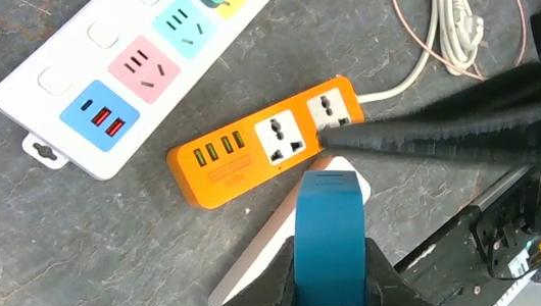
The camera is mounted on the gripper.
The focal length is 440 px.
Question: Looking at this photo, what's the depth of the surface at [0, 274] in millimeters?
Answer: 296 millimetres

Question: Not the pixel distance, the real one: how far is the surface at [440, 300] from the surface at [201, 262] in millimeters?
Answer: 256 millimetres

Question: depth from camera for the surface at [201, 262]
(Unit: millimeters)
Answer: 344 millimetres

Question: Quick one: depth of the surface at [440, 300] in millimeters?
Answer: 433 millimetres

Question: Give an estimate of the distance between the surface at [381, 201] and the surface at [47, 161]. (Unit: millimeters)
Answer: 274 millimetres

